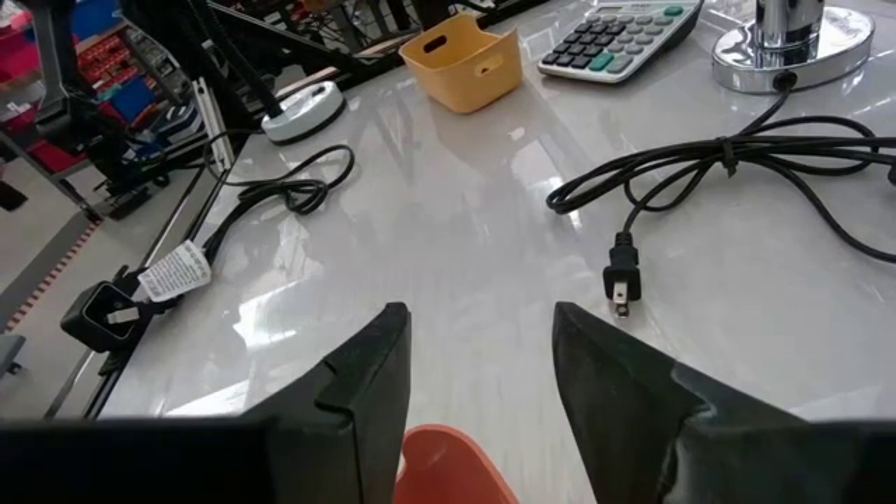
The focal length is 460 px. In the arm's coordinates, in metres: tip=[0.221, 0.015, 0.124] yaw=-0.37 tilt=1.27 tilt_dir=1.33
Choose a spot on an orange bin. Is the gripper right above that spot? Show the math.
Orange bin: at (447, 469)
Spot straight below the gripper: below the picture
Offset right in the picture ≈ -0.048 m
Offset up in the picture ≈ 0.015 m
Picture right, in the arm's axes = (cos(yaw), sin(yaw)) = (cos(-0.37), sin(-0.37)) = (0.932, -0.362)
Picture up, in the arm's axes = (-sin(yaw), cos(yaw)) = (0.362, 0.932)
Move = offset right * picture right + offset up * picture up = -0.048 * (0.932, -0.362) + 0.015 * (0.362, 0.932) = (-0.039, 0.031) m
New position = tip + move = (0.221, 0.015) + (-0.039, 0.031) = (0.182, 0.046) m
Distance to move = sqrt((-0.039)^2 + 0.031^2) = 0.050 m
Lined up (within 0.02 m)? 0.050 >= 0.02, so no
